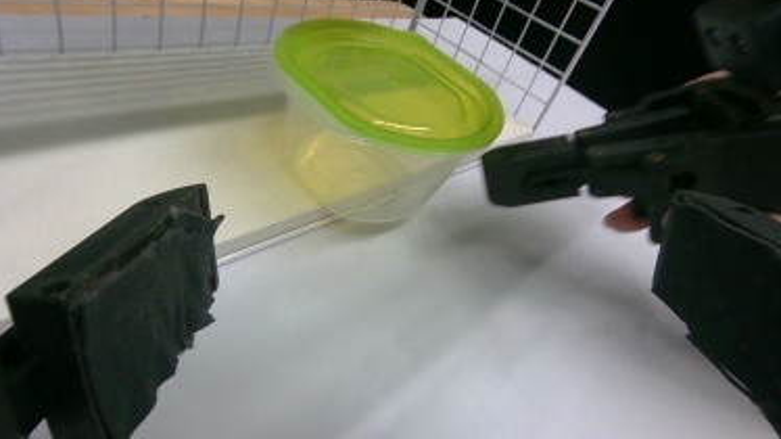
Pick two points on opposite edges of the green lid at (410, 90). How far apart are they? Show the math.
Physical size ≈ 10.5 cm
Edge pixels: (276, 61), (502, 110)
Size in the image = √((502 - 276)² + (110 - 61)²) = 231 px
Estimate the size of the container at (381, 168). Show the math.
Physical size ≈ 9.7 cm
Edge pixels: (288, 29), (441, 182)
Size in the image = √((441 - 288)² + (182 - 29)²) = 216 px
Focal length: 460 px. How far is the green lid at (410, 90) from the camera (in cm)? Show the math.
Depth = focal length · physical size / size in the image = 460 · 10.5 / 231 = 20.9 cm
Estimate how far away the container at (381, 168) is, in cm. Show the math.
Depth = focal length · physical size / size in the image = 460 · 9.7 / 216 = 20.7 cm
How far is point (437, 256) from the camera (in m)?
0.239
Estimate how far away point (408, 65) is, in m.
0.234
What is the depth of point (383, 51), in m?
0.232
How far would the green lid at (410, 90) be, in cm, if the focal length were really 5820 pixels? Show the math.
Depth = focal length · physical size / size in the image = 5820 · 10.5 / 231 = 264.5 cm
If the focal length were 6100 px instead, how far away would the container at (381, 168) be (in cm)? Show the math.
Depth = focal length · physical size / size in the image = 6100 · 9.7 / 216 = 273.9 cm
